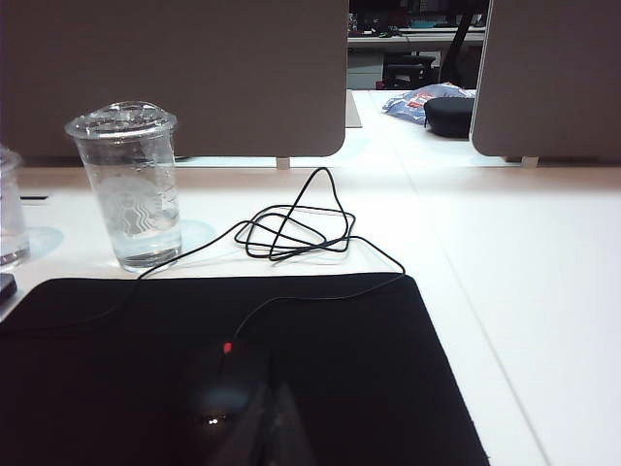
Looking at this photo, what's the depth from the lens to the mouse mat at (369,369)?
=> Approximately 31.7 cm.
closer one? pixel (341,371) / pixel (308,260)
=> Pixel (341,371).
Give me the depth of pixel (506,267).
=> Approximately 45.0 cm.
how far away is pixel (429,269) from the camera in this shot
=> Approximately 44.8 cm.
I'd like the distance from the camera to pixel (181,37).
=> Approximately 63.0 cm.
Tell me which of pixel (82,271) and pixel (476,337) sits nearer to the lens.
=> Pixel (476,337).
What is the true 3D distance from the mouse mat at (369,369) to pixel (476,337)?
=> Approximately 10.0 cm.
